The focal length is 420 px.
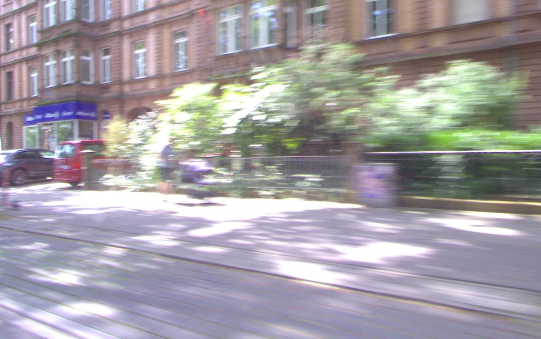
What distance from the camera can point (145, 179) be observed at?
15.3 m

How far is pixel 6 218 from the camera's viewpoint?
1000cm

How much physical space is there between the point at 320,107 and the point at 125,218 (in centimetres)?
563

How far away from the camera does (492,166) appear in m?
8.78

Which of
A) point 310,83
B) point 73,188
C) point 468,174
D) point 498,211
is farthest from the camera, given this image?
point 73,188

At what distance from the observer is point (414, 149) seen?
9717 mm

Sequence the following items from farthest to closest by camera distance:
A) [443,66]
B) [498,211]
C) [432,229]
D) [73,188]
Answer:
1. [73,188]
2. [443,66]
3. [498,211]
4. [432,229]

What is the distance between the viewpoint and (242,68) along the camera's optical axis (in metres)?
18.5

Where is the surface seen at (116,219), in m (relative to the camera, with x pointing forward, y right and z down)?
(9.53, -3.37, 1.04)

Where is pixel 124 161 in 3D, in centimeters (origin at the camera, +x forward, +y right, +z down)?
(1604, -540, -29)

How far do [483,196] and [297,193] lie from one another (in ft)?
15.3

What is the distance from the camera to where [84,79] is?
94.1 feet

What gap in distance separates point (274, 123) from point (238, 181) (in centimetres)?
202

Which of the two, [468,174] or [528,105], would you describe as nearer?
[468,174]

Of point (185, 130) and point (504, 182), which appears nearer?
point (504, 182)

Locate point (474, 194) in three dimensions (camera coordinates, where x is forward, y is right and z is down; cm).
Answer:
(870, 444, 53)

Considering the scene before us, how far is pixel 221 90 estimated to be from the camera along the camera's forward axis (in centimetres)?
1976

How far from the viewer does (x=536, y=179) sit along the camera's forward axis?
8.16 m

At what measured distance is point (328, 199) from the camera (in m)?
10.7

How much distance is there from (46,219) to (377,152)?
25.4ft

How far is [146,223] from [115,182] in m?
8.52

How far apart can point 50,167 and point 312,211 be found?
17859mm

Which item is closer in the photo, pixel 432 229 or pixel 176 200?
pixel 432 229
